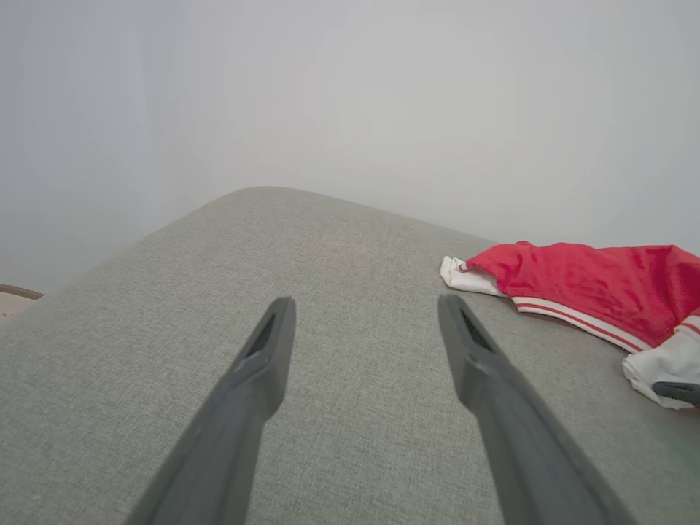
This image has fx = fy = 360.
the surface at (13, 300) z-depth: 62.1 cm.
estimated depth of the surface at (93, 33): 61.7 cm.
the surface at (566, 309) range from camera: 32.6 cm.
